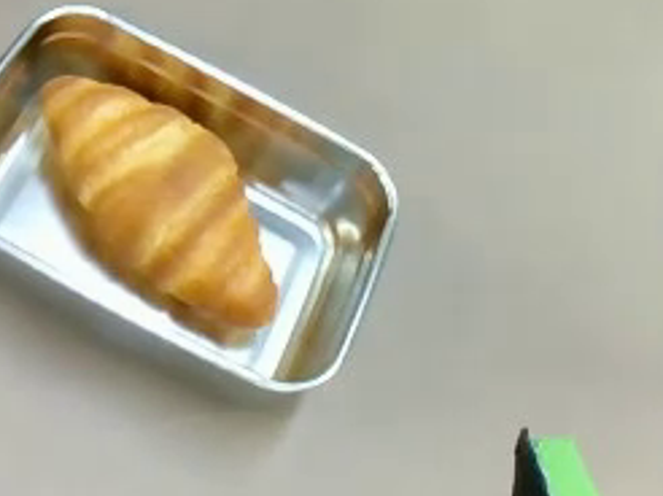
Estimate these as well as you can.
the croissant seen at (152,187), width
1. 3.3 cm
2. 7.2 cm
2. 7.2 cm
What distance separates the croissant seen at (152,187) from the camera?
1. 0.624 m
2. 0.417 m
2. 0.417 m
